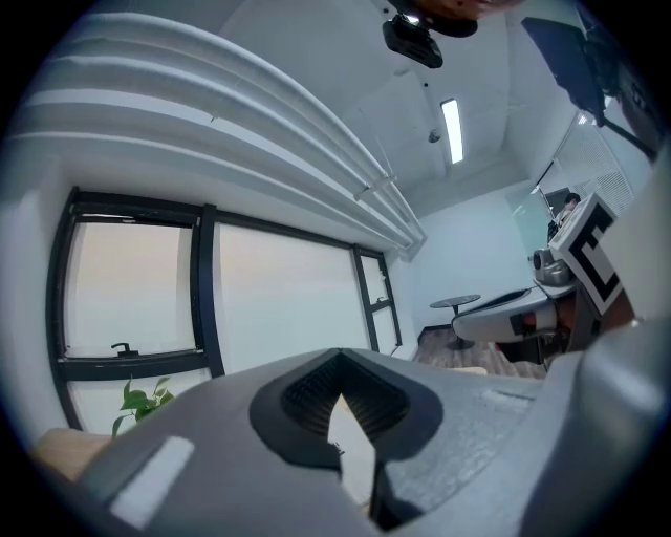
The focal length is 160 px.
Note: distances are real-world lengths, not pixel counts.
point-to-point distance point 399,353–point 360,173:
2.36 metres
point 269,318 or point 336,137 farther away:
point 269,318
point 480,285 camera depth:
2.27 metres
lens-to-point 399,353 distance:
2.11 metres
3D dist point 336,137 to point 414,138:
2.16 metres
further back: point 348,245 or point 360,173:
point 348,245
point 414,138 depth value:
1.93 metres
